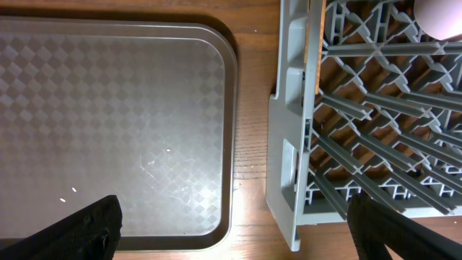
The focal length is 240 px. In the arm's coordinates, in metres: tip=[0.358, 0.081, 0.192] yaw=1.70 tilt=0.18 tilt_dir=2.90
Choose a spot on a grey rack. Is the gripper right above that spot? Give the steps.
Grey rack: at (421, 193)
Going straight down, the gripper lands at: (219, 114)
Offset right in the image ≈ 0.238 m
Offset up in the image ≈ -0.086 m
Image right, in the arm's axes = (cos(yaw), sin(yaw)) = (cos(1.70), sin(1.70)) = (-0.129, 0.992)
Image up, in the arm's axes = (-sin(yaw), cos(yaw)) = (-0.992, -0.129)
Move = offset right · image right + offset up · image up = 0.238 · (-0.129, 0.992) + (-0.086) · (-0.992, -0.129) = (0.055, 0.247) m
New position = tip + move = (0.358, 0.081) + (0.055, 0.247) = (0.413, 0.328) m
Length of the move = √(0.055² + 0.247²) = 0.253 m
Lined up (within 0.02 m)? 0.253 ≥ 0.02, so no
